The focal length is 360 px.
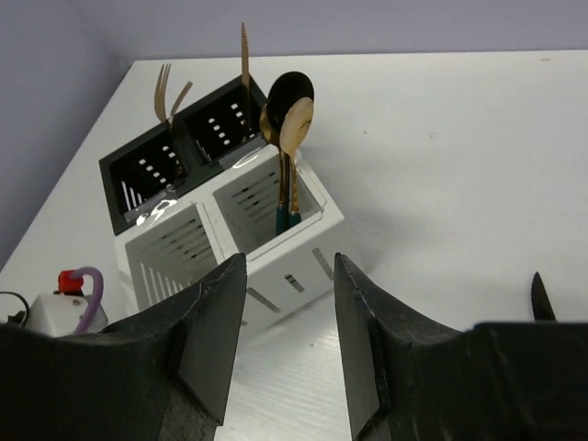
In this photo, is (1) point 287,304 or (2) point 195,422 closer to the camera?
(2) point 195,422

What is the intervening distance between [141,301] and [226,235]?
0.089 meters

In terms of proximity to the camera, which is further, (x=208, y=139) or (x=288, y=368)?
(x=208, y=139)

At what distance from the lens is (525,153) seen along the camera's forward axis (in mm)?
391

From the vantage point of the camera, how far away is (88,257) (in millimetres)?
500

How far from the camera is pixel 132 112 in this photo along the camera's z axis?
628 millimetres

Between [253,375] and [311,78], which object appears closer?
[253,375]

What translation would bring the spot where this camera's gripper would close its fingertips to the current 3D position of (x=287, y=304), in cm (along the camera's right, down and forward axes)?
(-0.8, 6.3, 19.5)

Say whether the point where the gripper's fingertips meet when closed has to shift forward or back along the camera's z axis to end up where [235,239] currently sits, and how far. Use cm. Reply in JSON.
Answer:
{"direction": "forward", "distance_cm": 14.8}

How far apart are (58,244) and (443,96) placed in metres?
0.579

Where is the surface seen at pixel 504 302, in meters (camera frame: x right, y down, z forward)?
(0.188, 0.078, 0.331)

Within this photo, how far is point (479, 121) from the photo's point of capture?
42.5 centimetres

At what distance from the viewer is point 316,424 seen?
32.9cm

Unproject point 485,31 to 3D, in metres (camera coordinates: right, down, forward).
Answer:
(0.233, -0.236, 0.451)

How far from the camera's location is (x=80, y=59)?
0.663 meters

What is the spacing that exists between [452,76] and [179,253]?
401mm

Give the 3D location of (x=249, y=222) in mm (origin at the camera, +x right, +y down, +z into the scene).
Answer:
(-53, 4, 371)

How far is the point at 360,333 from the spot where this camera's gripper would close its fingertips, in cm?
7.2

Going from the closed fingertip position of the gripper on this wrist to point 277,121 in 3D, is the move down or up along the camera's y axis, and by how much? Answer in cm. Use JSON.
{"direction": "up", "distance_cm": 9.5}

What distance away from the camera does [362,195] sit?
1.393ft

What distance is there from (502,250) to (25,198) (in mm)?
712

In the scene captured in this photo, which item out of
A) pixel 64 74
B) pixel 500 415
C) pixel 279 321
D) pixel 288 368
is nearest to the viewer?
pixel 500 415

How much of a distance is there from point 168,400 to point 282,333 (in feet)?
1.054

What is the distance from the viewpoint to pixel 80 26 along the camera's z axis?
0.655m

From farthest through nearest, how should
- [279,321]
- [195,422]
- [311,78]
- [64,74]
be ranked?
[64,74] > [311,78] > [279,321] > [195,422]

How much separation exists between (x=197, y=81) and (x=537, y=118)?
50.5 cm

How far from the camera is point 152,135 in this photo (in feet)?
1.236
